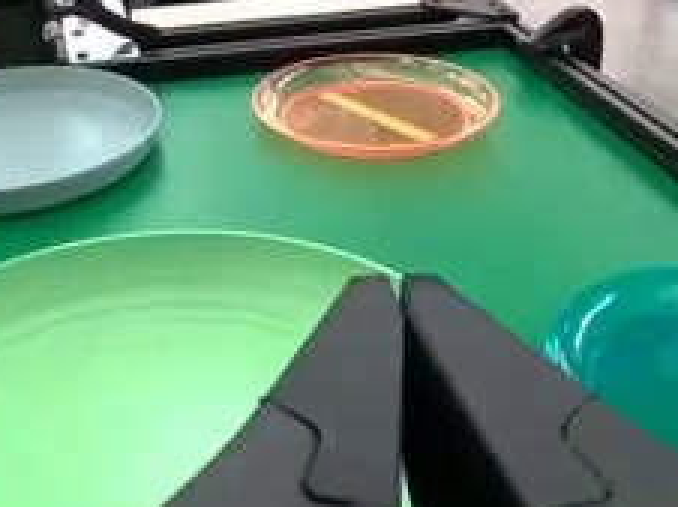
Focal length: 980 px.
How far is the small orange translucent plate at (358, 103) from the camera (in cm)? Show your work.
Physical size ≈ 16.4 cm
Edges: (253, 106), (499, 106)
Size in the image = 499 − 253 = 246 px
Depth = focal length × physical size ÷ size in the image = 980 × 16.4 ÷ 246 = 65.3 cm
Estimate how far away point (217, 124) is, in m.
0.65
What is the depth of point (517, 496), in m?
0.06
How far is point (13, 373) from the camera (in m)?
0.38
